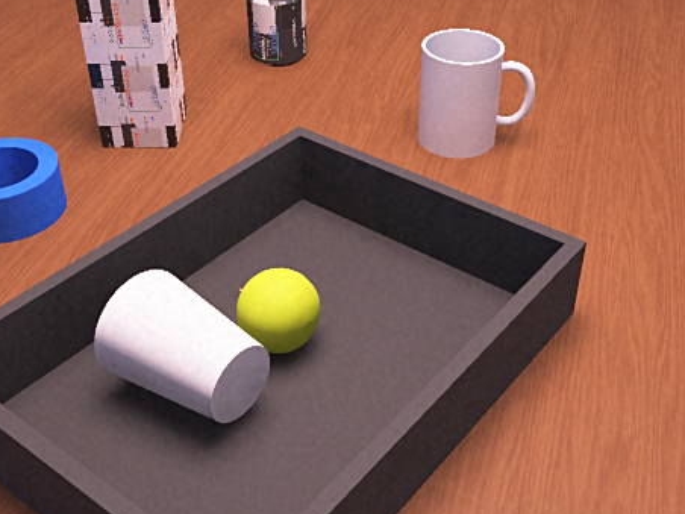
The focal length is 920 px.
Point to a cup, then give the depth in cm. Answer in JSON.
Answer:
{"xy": [181, 347], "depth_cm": 63.8}

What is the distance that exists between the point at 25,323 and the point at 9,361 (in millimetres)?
30

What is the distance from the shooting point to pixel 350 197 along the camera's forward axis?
86.0 centimetres

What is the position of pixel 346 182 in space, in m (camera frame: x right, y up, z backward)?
(0.004, 0.069, -0.854)

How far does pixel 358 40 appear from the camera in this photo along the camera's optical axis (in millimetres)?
1205

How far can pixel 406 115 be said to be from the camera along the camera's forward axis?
41.07 inches

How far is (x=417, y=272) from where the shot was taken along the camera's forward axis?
81.4cm

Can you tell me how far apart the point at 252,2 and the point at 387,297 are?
0.482m

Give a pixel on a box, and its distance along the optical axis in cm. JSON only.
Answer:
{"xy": [129, 37], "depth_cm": 91.2}

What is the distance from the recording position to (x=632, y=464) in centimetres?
64.7

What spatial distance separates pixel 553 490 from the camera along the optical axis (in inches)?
24.83

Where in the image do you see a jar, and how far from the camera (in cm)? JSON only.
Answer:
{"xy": [276, 17], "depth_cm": 109.7}

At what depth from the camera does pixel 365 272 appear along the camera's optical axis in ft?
2.674

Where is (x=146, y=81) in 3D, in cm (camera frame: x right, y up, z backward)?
(-20.0, 18.0, -94.2)

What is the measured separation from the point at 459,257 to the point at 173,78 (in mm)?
375

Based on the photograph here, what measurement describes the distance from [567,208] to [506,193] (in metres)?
0.062

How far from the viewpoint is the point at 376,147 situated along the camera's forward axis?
0.988 metres
